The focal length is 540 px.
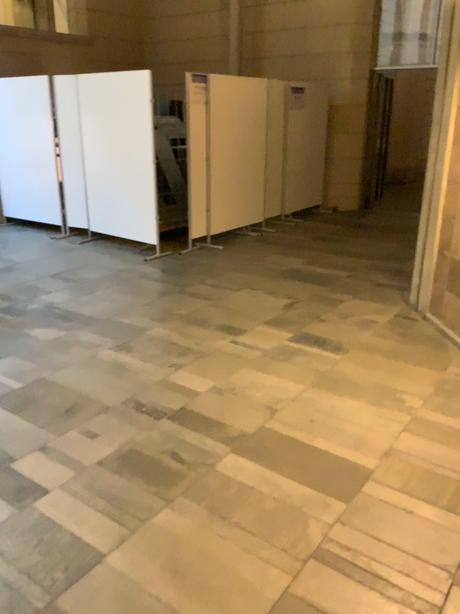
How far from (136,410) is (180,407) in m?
0.24

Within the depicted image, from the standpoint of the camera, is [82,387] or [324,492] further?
[82,387]

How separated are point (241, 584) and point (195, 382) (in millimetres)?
1471

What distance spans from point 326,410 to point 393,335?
1.23 meters

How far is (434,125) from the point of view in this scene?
4025 millimetres

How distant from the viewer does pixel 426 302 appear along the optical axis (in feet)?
14.0

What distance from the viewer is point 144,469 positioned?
2.46 m

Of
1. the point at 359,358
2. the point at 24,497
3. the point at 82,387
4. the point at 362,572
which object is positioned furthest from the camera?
the point at 359,358

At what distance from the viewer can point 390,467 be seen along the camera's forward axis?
2.51m

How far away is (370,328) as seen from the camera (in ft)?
13.4

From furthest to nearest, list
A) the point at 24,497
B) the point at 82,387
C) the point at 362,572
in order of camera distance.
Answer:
the point at 82,387, the point at 24,497, the point at 362,572

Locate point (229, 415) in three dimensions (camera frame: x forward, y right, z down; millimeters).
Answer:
(2903, -5, 578)

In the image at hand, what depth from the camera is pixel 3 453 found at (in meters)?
2.54

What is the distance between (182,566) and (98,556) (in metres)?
0.31

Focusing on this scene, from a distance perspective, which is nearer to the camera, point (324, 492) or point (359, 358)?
point (324, 492)

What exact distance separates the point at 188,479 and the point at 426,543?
99 cm

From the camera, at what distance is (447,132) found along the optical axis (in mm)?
3849

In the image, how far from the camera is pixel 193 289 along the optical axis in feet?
16.0

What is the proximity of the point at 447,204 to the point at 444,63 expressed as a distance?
988 mm

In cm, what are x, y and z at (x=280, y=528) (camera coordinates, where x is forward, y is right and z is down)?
(213, 20, 86)

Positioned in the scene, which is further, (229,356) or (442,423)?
(229,356)

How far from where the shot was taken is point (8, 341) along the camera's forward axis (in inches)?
149

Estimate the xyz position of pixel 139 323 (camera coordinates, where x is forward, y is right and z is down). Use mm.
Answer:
(4112, -689, 122)
